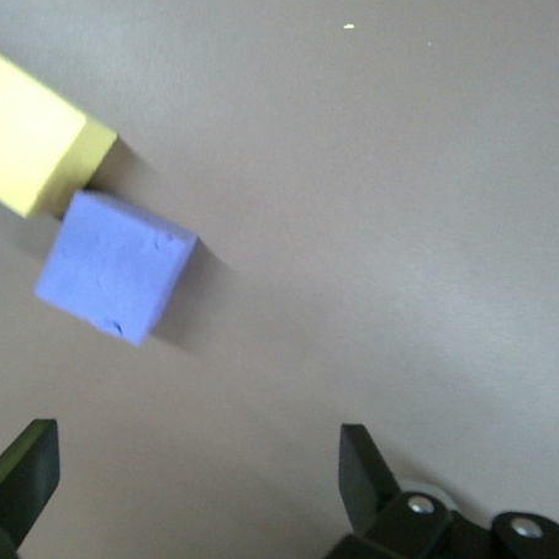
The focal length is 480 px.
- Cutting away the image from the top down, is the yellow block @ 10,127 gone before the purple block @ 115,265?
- Yes.
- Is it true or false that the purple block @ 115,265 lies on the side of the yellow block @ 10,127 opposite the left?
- True.
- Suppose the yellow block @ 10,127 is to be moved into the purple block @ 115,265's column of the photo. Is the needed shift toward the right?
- Yes.
